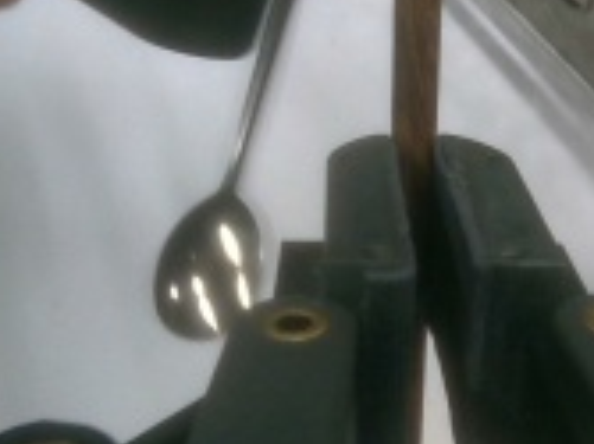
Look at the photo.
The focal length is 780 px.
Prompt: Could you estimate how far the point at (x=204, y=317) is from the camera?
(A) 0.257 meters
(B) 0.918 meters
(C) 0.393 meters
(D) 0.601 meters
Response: (A)

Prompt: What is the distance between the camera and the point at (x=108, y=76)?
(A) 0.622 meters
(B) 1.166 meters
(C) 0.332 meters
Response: (C)

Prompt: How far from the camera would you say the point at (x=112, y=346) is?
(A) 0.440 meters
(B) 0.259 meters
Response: (B)

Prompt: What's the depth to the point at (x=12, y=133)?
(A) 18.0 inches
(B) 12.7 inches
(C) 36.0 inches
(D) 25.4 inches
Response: (B)

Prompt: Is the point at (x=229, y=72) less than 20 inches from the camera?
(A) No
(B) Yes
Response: (B)

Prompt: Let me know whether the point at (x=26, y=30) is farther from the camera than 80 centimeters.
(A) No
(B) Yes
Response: (A)

